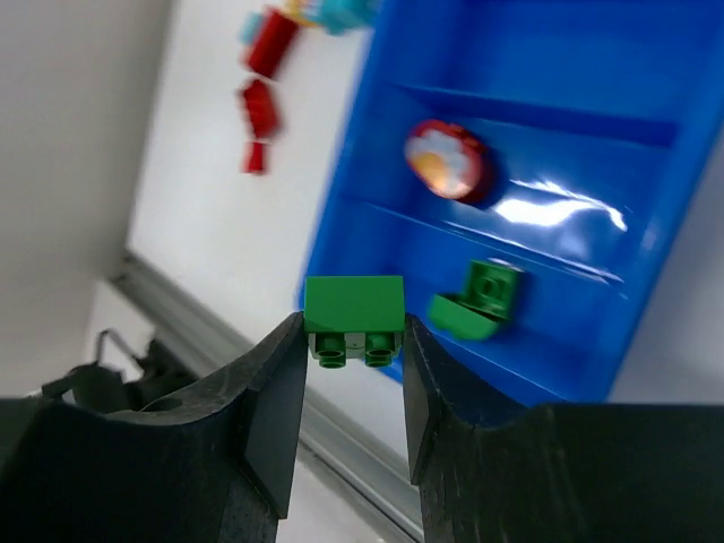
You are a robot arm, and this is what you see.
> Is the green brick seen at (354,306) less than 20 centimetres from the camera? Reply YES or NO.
YES.
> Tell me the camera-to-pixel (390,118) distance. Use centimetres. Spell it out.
Thirty-one centimetres.
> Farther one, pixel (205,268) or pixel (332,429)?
Pixel (205,268).
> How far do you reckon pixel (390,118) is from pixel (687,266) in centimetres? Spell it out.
Twenty centimetres.
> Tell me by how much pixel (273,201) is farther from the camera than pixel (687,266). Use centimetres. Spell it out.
Twenty-two centimetres.
